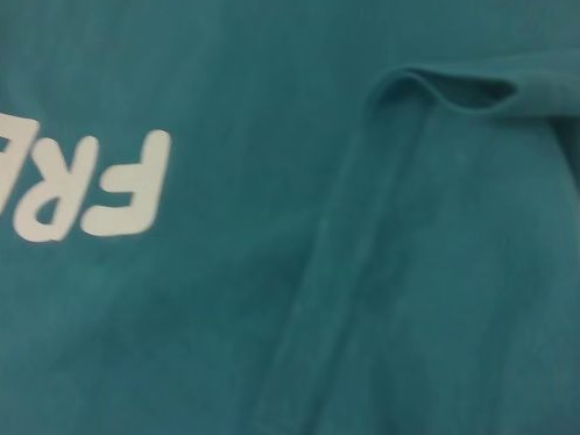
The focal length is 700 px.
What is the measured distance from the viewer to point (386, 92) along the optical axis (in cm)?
26.7

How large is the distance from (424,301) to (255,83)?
120 millimetres

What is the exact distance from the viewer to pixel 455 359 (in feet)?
0.71

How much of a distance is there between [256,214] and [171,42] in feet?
0.34

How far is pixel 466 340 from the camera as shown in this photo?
218mm

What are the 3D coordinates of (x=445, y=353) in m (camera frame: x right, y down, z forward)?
(0.047, 0.042, 0.218)

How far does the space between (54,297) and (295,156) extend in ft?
0.36

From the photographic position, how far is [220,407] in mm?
235

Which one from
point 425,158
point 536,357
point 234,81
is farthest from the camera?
point 234,81

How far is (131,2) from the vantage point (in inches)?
13.44

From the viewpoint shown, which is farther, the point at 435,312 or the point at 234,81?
the point at 234,81

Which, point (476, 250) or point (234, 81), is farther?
point (234, 81)

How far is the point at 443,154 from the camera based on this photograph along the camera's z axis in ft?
0.81

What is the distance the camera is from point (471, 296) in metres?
0.22

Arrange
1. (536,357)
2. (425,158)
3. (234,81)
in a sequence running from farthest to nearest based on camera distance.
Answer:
(234,81), (425,158), (536,357)

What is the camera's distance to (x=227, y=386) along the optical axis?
23.8cm

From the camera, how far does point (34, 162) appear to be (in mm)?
313

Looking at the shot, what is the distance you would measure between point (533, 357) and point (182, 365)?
0.12m

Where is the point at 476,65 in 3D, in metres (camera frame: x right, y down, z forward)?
(0.067, -0.055, 0.258)

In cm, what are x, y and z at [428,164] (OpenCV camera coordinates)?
(4.8, -1.8, 24.7)

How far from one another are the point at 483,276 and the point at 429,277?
0.055ft

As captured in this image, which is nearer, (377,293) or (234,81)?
(377,293)

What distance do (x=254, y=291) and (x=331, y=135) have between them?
67 millimetres
